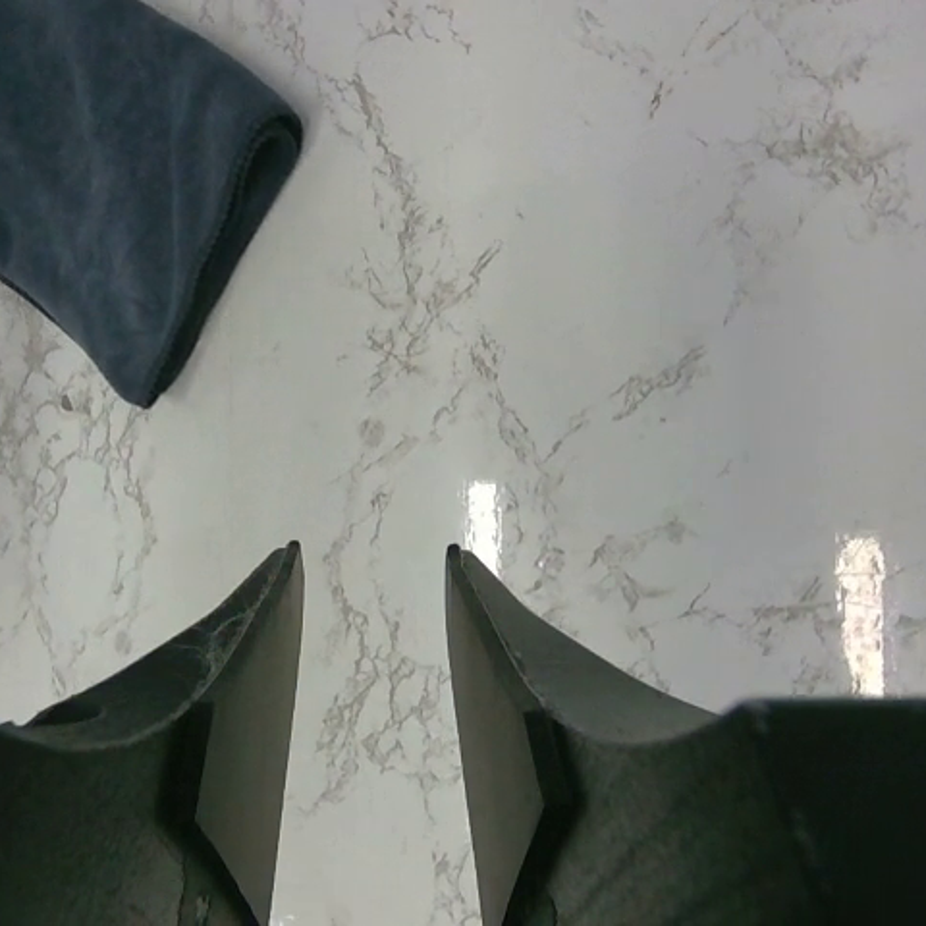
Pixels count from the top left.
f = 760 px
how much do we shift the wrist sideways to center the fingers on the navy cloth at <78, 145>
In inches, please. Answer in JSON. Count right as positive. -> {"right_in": -6.1}
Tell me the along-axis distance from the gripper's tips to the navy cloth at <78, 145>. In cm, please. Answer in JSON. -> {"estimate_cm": 30.1}
